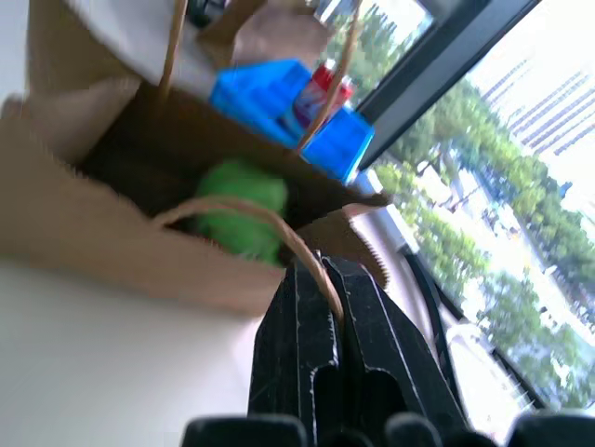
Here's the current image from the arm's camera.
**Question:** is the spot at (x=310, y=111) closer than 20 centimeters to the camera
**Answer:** No

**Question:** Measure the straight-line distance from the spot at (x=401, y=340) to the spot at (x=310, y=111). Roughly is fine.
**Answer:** ~40 centimeters

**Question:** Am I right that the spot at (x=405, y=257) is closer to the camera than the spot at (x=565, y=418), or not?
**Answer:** No

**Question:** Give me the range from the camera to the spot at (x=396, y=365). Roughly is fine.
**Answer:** ~6 centimeters

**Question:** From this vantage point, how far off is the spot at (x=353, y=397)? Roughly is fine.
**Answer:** ~6 centimeters

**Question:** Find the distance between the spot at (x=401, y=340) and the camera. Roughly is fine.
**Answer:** ~6 centimeters

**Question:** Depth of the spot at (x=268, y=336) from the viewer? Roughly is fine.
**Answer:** ~7 centimeters

